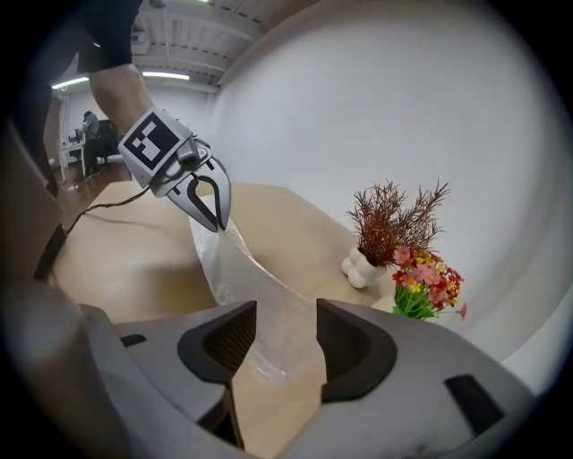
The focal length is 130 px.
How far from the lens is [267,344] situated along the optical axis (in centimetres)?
16.5

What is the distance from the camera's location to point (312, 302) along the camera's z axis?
25.1 cm

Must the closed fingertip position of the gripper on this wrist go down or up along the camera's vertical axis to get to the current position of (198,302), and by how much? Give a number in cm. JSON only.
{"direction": "down", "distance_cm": 6.3}

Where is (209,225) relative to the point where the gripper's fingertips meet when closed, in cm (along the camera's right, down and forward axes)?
(-12.2, -6.0, 9.4)

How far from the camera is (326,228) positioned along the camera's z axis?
1.962ft

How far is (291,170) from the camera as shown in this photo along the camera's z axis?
0.926 m

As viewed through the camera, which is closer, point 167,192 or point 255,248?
point 167,192

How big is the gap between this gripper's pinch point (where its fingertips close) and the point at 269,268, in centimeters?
19.3

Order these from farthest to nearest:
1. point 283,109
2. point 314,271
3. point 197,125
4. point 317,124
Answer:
point 197,125
point 283,109
point 317,124
point 314,271

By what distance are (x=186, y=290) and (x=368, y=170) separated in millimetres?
792

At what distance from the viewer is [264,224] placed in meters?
0.444

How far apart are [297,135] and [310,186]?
0.398m

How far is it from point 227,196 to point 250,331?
0.608ft

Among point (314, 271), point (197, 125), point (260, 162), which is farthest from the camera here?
point (197, 125)

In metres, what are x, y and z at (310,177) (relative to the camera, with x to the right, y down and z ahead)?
(0.142, -0.340, 0.824)

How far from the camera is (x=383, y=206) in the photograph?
0.247 m

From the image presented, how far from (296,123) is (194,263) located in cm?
106.8

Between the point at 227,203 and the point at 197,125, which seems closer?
the point at 227,203

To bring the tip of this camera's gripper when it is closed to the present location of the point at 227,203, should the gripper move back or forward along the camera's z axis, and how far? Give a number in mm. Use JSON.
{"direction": "forward", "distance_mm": 97}

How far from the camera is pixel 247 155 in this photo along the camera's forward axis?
4.402 feet

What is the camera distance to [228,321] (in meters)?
0.066

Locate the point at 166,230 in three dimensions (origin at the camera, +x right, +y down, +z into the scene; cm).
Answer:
(-29.6, 0.2, 26.3)

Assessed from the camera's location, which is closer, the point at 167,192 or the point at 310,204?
the point at 167,192

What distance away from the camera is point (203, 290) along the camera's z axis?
0.642 ft

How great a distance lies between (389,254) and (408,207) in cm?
39.8

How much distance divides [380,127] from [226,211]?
77.2 cm

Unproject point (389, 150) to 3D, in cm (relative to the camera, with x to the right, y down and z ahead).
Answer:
(46.9, -37.1, 48.4)
